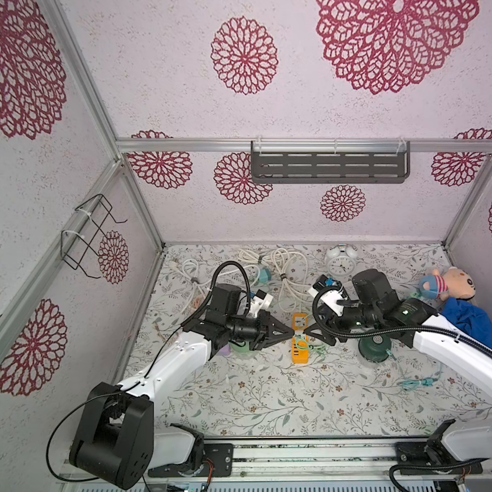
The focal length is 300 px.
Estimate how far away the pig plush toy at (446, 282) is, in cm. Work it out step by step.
Edges: (419, 282), (474, 282)
Actual size: about 17.4 cm
Size in the image = 474 - 419 = 55 px
Distance = focal length * actual size / size in the image = 300 * 17.4 / 55 = 94.9 cm
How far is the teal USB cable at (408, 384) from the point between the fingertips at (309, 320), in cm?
36.9
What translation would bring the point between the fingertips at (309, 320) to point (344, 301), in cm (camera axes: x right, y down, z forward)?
7.1, -5.6, -9.4
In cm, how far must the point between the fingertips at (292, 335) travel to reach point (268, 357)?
20.4
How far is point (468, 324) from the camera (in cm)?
94.6
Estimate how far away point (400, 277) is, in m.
1.133
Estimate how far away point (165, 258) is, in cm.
120.5
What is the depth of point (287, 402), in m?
0.850
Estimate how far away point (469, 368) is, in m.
0.482
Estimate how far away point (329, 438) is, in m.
0.795
